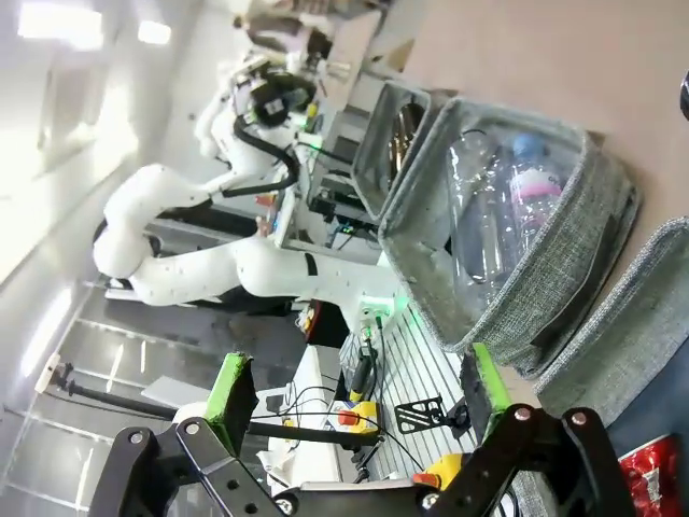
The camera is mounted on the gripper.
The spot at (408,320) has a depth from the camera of 35.6 in.
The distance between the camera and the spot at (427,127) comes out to 21.6 in.
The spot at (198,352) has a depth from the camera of 127.4 in.
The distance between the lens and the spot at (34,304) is 100.0 in.
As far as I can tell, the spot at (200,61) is 170.3 in from the camera.
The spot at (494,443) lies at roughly 3.5 in from the camera.
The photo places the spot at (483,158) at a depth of 19.8 in.
